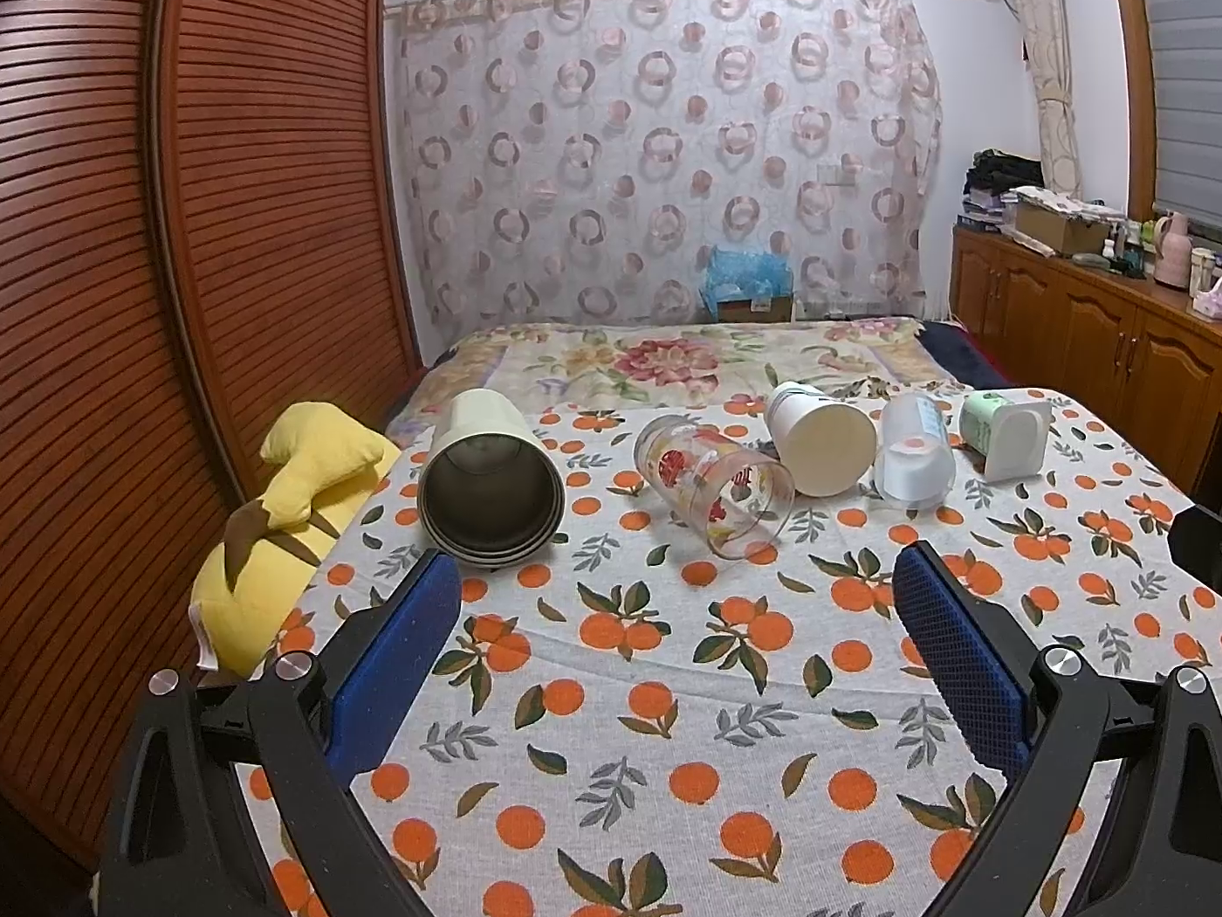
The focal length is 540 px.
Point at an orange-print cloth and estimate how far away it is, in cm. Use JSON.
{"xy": [652, 737], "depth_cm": 21.0}
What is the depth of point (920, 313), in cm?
223.3
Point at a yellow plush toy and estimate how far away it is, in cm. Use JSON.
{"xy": [278, 536], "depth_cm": 44.3}
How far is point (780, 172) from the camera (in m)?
2.05
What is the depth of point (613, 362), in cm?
138.2
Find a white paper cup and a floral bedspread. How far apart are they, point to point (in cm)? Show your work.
White paper cup: pixel (827, 441), depth: about 35.8 cm
Floral bedspread: pixel (633, 367), depth: about 135.5 cm
Difference across the image: about 24.2 cm
Depth difference = 135.5 - 35.8 = 99.7 cm
Total distance = sqrt(difference across the image^2 + depth difference^2) = sqrt(24.2^2 + 99.7^2) = 102.6 cm
